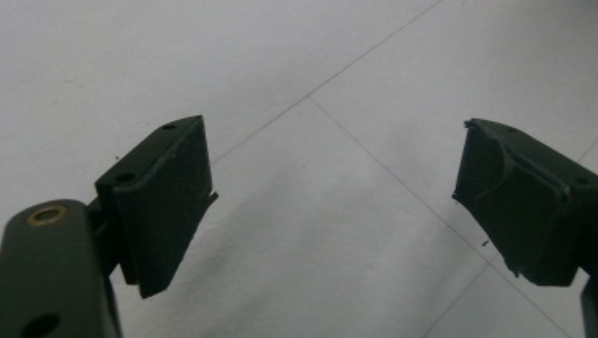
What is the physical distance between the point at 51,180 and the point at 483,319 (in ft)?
0.520

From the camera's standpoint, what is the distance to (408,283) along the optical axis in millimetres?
110

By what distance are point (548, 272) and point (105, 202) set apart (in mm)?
95

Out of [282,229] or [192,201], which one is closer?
[192,201]

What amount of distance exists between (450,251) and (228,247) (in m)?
0.075

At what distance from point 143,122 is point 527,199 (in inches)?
5.28

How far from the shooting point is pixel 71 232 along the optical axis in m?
0.065

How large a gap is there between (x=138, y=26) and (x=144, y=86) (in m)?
0.037

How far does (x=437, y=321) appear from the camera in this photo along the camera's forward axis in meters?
0.105

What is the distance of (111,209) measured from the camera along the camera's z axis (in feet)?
0.241

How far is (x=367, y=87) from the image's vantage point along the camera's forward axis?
0.145m

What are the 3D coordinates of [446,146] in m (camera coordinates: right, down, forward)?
(0.058, -0.009, 0.131)

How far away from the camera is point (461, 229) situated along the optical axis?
4.61 inches

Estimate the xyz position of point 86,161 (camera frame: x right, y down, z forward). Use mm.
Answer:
(-81, -3, 134)

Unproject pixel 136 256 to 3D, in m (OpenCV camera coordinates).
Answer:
(-0.035, 0.019, 0.075)

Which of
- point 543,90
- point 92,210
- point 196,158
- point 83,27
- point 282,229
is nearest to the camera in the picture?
point 92,210

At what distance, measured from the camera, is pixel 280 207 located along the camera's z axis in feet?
0.404

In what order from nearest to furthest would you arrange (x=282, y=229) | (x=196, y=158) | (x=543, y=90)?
1. (x=196, y=158)
2. (x=282, y=229)
3. (x=543, y=90)

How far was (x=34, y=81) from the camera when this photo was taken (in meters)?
0.152

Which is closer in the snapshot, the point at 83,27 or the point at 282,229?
the point at 282,229

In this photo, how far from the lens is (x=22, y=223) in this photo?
67mm

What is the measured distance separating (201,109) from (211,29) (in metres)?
0.045

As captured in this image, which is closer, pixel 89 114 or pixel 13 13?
pixel 89 114
